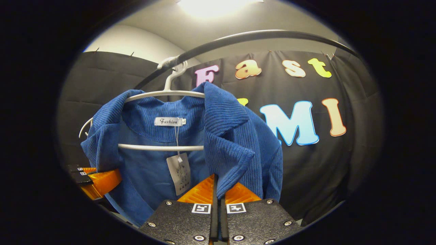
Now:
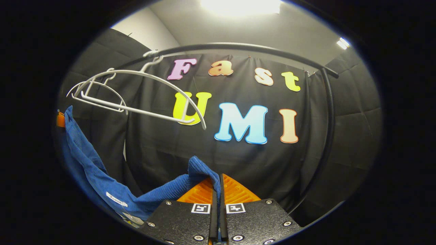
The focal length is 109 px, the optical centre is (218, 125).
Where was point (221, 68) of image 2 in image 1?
[248, 69]
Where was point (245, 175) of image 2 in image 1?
[299, 180]
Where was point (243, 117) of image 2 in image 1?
[289, 117]
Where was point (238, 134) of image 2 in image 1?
[287, 137]
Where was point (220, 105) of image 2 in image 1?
[261, 109]
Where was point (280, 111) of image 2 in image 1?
[323, 102]
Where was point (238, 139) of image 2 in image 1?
[289, 143]
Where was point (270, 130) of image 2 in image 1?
[318, 125]
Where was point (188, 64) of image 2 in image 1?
[210, 72]
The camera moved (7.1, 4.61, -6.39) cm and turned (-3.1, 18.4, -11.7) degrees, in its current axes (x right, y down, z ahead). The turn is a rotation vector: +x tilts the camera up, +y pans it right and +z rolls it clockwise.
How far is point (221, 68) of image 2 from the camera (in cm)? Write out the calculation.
Match in image 1: (248, 69)
Lens distortion: too large to triangulate
Estimated depth: about 86.0 cm
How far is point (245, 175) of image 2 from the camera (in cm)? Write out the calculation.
Match in image 1: (299, 180)
Lens distortion: too large to triangulate
Estimated depth: about 64.0 cm
